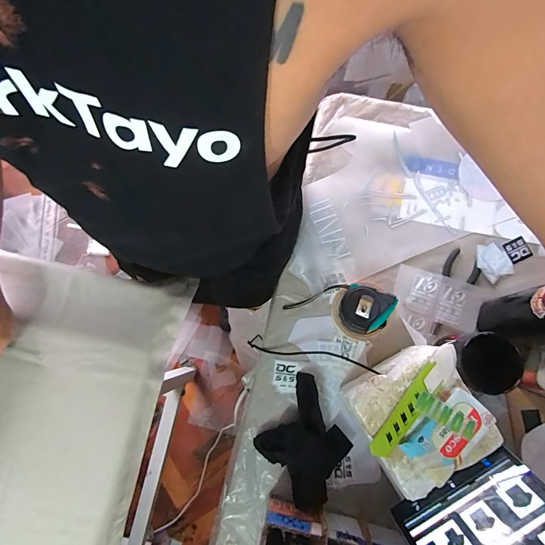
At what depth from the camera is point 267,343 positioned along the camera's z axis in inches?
21.09

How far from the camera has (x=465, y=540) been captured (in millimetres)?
346

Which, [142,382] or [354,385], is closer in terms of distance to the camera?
[142,382]

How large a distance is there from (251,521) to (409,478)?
9.78 inches

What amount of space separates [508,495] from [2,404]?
1.966 feet

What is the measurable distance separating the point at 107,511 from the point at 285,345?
308 mm

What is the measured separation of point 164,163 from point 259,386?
0.402m

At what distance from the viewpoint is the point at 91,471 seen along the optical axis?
380 millimetres

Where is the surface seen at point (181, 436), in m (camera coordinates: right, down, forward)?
(-0.320, 0.582, 1.163)

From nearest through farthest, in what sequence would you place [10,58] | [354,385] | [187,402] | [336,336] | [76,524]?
[10,58]
[76,524]
[354,385]
[336,336]
[187,402]

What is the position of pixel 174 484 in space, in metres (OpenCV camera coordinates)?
(-0.345, 0.748, 1.152)

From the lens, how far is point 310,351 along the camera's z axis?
0.530 m

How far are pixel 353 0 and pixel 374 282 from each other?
44.9cm

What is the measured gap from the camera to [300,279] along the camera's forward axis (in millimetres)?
549

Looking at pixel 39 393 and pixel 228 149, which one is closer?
pixel 228 149

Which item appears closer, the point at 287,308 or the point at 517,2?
the point at 517,2

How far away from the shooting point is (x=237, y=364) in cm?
120.9

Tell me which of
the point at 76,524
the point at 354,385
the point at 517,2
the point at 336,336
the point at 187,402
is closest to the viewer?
the point at 517,2

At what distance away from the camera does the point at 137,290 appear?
0.441 metres

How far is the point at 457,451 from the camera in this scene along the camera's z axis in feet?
1.247

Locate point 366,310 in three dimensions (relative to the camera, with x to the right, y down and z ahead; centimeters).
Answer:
(13.8, 5.6, 48.5)

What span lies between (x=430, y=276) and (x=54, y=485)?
581 mm

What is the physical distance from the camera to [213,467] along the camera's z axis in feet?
3.631
